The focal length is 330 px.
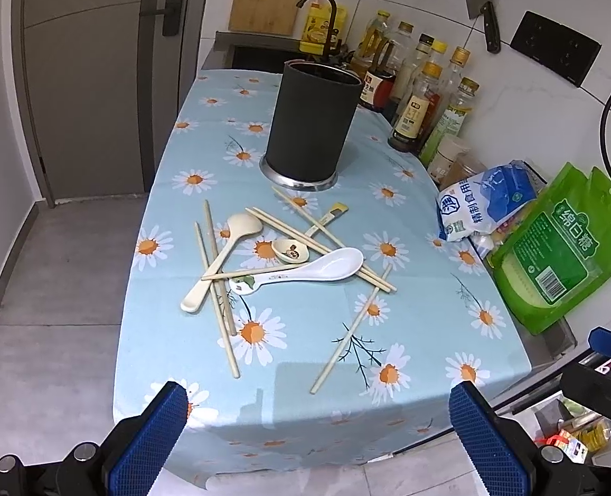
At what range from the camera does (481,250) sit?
0.45 metres

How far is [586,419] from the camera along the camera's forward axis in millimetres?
928

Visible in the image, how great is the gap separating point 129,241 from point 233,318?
1.39 m

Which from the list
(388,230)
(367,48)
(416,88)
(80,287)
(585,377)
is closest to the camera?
(585,377)

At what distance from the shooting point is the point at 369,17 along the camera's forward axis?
0.98 metres

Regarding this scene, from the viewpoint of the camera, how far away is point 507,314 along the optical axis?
377mm

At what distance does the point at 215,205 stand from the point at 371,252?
204 mm

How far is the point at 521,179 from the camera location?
0.40 m

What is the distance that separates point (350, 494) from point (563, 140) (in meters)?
1.17

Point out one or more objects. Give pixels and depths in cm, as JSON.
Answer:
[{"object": "cream spoon", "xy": [221, 263], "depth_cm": 32.9}, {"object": "blue daisy-print tablecloth", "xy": [234, 99], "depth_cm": 65.7}, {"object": "tall black utensil holder", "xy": [306, 124], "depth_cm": 39.6}, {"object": "white ceramic spoon", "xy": [319, 268], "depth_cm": 34.9}, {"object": "small patterned spoon", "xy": [290, 251], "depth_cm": 36.8}]

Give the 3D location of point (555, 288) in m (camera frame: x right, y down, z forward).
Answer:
(0.324, 0.040, 0.332)

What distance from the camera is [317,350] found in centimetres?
29.0

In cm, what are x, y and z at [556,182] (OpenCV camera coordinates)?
(33.4, -10.3, 33.9)

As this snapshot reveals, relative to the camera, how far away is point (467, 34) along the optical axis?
527mm

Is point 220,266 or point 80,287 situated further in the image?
point 80,287

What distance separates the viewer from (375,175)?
0.54 meters

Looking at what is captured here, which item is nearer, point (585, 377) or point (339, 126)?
point (585, 377)

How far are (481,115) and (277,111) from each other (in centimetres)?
38.9
